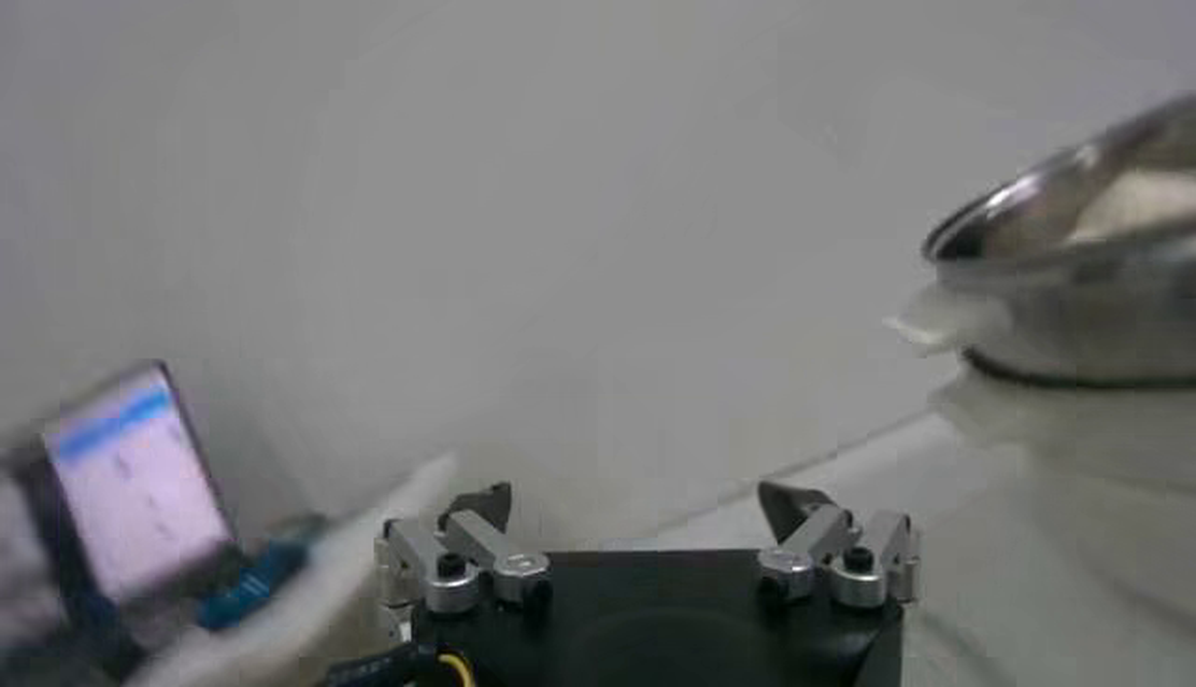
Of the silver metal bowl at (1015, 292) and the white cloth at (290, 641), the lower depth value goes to the silver metal bowl.
